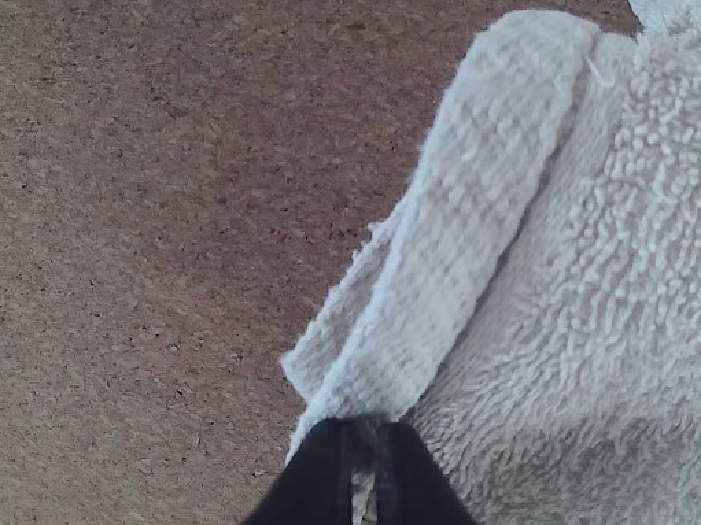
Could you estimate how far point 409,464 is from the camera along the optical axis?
7.7cm

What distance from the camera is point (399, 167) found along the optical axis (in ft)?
0.42

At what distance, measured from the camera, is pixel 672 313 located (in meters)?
0.11

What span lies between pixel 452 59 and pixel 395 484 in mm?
78

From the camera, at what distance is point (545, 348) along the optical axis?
110 millimetres

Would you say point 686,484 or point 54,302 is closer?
point 686,484

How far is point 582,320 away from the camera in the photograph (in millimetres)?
109

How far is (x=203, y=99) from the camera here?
0.13 m

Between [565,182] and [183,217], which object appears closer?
[565,182]

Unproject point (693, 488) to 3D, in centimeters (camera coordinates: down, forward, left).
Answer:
(4.0, 11.4, -5.9)

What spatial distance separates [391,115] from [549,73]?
1.22 inches

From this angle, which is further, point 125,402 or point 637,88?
point 125,402

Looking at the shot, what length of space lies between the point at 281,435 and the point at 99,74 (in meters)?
0.07

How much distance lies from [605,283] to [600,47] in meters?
0.04

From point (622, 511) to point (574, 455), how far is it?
16 mm

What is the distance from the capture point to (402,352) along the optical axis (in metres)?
0.11

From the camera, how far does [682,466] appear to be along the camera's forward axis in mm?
113

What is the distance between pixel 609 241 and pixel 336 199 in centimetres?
4.7

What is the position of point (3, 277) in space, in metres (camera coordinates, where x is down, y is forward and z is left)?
(0.003, 0.135, 0.069)

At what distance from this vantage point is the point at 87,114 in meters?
0.13

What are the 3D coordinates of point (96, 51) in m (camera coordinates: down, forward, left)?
(-0.038, 0.126, 0.047)
